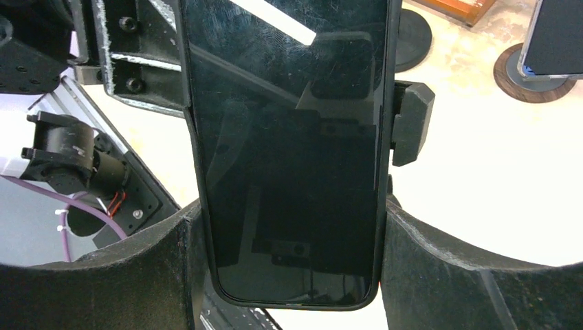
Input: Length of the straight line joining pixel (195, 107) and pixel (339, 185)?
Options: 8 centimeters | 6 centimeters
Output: 6 centimeters
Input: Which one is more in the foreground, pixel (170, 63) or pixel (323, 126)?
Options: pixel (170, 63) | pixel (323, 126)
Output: pixel (323, 126)
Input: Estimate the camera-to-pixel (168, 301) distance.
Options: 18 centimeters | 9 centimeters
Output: 9 centimeters
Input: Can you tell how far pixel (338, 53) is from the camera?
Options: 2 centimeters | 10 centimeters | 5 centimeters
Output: 10 centimeters
